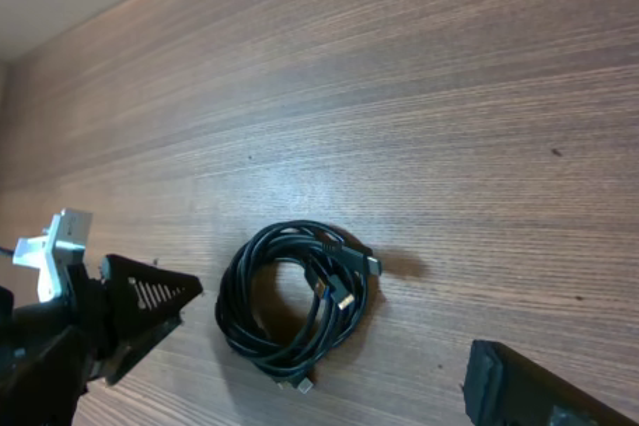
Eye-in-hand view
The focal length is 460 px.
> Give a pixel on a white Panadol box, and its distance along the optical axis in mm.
can't see any white Panadol box
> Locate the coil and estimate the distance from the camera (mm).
(243, 293), 389 millimetres
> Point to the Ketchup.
Ketchup not found
